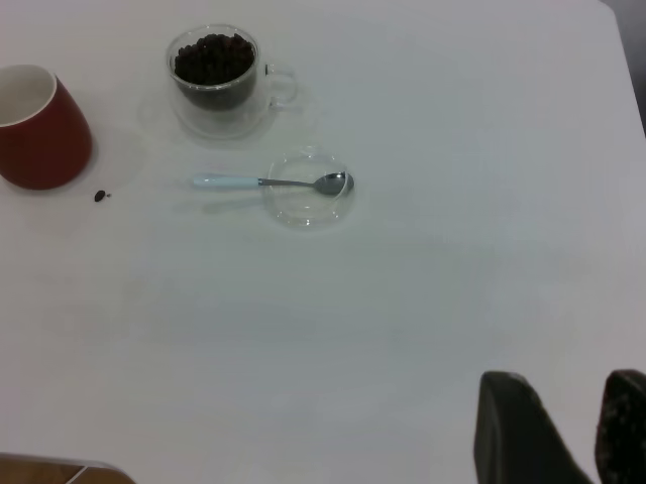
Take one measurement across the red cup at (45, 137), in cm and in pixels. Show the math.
Actual size ≈ 10.8 cm
Edges: (45, 70), (45, 189)
Apparent size = 189 - 70 = 119 px
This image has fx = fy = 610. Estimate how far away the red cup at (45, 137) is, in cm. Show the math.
Depth = focal length * actual size / apparent size = 610 * 10.8 / 119 = 55.4 cm
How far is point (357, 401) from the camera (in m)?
0.476
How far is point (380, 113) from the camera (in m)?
0.629
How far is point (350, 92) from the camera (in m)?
0.645
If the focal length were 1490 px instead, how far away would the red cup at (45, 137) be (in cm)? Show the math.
Depth = focal length * actual size / apparent size = 1490 * 10.8 / 119 = 135.2 cm
